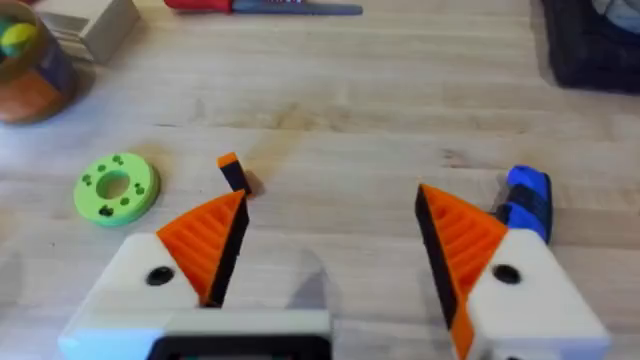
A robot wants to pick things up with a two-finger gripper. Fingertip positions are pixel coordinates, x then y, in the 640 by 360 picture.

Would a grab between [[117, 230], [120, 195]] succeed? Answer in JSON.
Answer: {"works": true}

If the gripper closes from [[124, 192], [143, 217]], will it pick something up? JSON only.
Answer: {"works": true}

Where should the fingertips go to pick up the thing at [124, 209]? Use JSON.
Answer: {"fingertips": [[81, 226], [119, 191]]}

